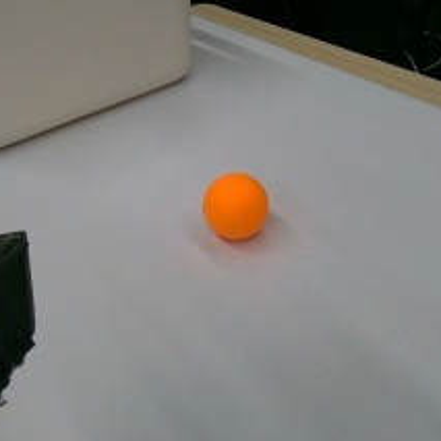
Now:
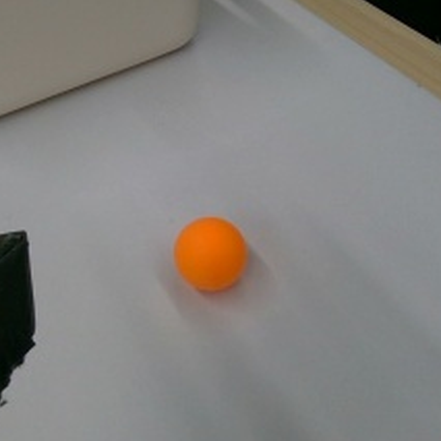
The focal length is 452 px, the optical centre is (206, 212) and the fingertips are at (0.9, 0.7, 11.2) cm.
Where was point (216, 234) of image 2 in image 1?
[241, 183]
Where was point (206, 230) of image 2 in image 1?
[233, 183]
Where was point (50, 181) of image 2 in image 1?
[74, 182]
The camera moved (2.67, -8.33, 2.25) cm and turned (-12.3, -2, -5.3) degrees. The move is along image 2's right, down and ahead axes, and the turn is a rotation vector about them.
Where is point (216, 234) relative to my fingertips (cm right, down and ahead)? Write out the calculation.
Match in image 1: (241, 183)
Lens distortion: small
With the camera's turn undone = (241, 183) rotated by (12.3, 2, 5.3) degrees = (266, 87)
Disparity in y = 87 − 234 = -147 px
Pixels from centre = 87 − 212 = -125 px
Depth = (focal length × move down − pixels from centre × move ahead) / disparity = (452 × (-8.33) − (-125) × 2.25) / (-147) = (-3765.16 − (-281.25)) / (-147) = -3483.91 / (-147) = 23.7 cm
Right of the camera = (x − centre x) × depth / focal length = (216 − 206) × 23.7 / 452 = 0.5 cm
Down from the camera = (y − centre y) × depth / focal length = (234 − 212) × 23.7 / 452 = 1.2 cm
From the fingertips = (right, down, depth) − fingertips = (0.5, 1.2, 23.7) − (0.9, 0.7, 11.2) = (-0.4, 0.5, 12.5) cm
Between the fingers? no
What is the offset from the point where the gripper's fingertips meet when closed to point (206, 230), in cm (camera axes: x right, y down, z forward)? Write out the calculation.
Match in image 1: (233, 183)
Lens distortion: small
With the camera's turn undone = (233, 183) rotated by (12.3, 2, 5.3) degrees = (258, 86)
Disparity in y = 86 − 230 = -144 px
Pixels from centre = 86 − 212 = -126 px
Depth = (focal length × move down − pixels from centre × move ahead) / disparity = (452 × (-8.33) − (-126) × 2.25) / (-144) = (-3765.16 − (-283.5)) / (-144) = -3481.66 / (-144) = 24.2 cm
Right of the camera = (x − centre x) × depth / focal length = (206 − 206) × 24.2 / 452 = 0.0 cm
Down from the camera = (y − centre y) × depth / focal length = (230 − 212) × 24.2 / 452 = 1.0 cm
From the fingertips = (right, down, depth) − fingertips = (0.0, 1.0, 24.2) − (0.9, 0.7, 11.2) = (-0.9, 0.3, 13.0) cm
Between the fingers? no
